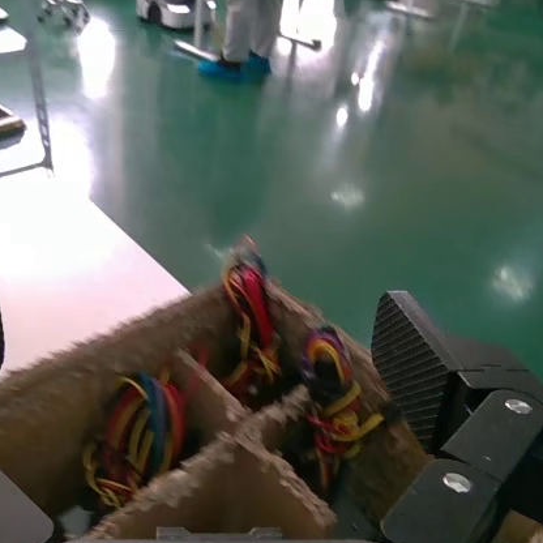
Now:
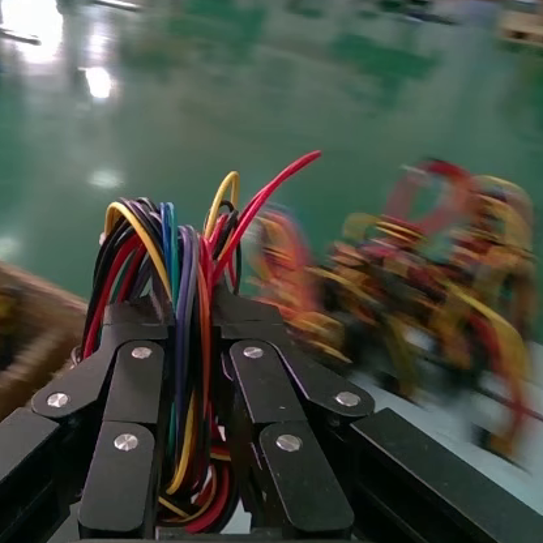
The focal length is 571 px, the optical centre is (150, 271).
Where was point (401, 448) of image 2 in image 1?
on the gripper
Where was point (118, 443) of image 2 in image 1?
on the gripper
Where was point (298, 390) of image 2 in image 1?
on the gripper
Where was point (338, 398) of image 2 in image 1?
on the gripper
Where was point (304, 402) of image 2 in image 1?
on the gripper
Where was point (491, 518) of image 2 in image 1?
on the gripper
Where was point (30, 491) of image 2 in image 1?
on the gripper
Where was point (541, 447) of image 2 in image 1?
out of view
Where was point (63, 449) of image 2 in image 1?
on the gripper
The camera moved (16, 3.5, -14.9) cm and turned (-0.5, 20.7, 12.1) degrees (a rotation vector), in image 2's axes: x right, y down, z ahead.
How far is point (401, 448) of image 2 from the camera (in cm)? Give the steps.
Same point in image 1: it moves with the camera, so can't triangulate
Depth by eye ≈ 8.8 cm
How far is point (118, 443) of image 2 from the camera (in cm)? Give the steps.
Same point in image 1: it moves with the camera, so can't triangulate
Depth by eye ≈ 8.8 cm
